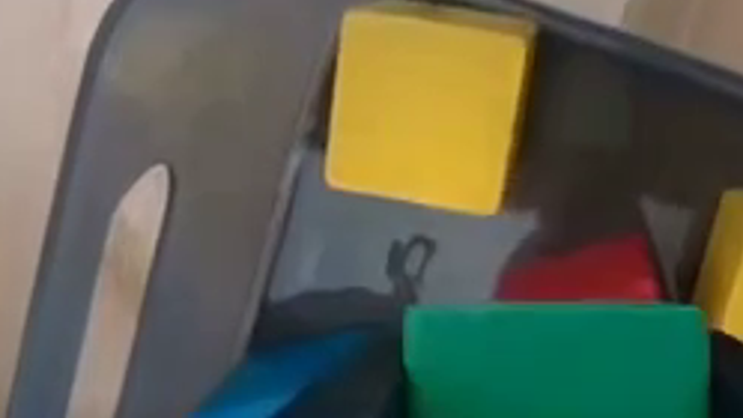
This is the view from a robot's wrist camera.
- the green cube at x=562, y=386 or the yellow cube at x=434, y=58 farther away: the yellow cube
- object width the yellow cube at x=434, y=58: 3.0 centimeters
